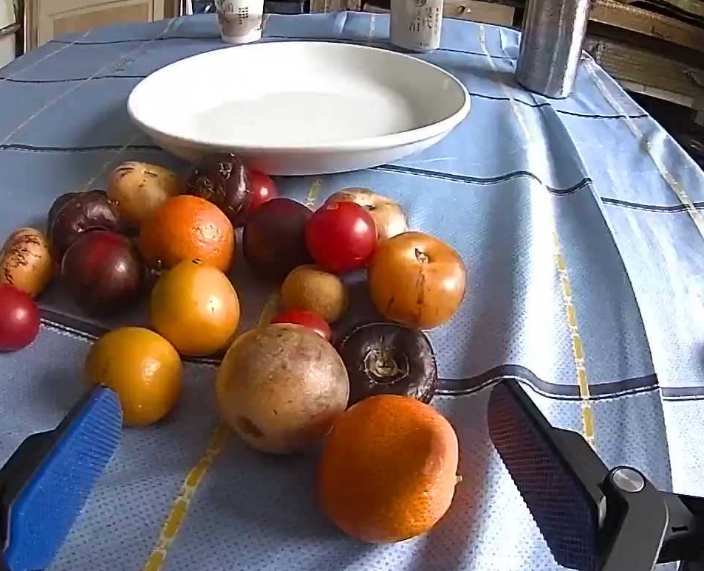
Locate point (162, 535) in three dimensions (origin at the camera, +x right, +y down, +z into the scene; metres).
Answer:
(-0.060, 0.084, 0.124)

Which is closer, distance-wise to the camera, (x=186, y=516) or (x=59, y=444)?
(x=59, y=444)

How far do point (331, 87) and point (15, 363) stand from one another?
337mm

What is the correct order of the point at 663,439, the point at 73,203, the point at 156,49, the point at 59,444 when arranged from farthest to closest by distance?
the point at 156,49 > the point at 73,203 > the point at 663,439 > the point at 59,444

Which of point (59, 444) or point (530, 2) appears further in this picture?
point (530, 2)

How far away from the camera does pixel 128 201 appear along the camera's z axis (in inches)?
8.41

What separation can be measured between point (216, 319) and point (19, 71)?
1.918 ft

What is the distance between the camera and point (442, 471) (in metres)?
0.117

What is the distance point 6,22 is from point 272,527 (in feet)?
5.921

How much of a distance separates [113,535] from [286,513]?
0.197ft

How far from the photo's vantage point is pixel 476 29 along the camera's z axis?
1.905 ft

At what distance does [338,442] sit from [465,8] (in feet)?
4.608

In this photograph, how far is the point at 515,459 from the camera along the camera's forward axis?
9.9cm

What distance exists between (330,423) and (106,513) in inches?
3.35

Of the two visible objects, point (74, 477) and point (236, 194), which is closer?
point (74, 477)

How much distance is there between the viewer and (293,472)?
5.84 inches

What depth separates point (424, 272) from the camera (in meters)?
0.185

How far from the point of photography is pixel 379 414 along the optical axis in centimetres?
12.7

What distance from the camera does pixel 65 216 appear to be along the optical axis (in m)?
0.195

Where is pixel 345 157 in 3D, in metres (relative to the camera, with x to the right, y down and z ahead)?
(-0.003, -0.068, 0.237)

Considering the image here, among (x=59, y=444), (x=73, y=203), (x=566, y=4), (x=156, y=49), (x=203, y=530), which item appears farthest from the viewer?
(x=156, y=49)

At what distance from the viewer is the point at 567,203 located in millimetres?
283

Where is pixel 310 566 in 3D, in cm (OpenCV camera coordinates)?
(-1.1, 8.9, 12.4)
